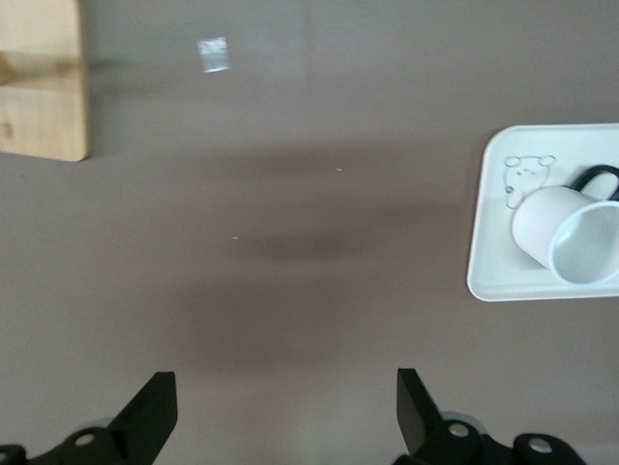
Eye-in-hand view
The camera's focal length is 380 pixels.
TCP to the cup along tool axis: 29 cm
lateral correction for the cup: right by 33 cm
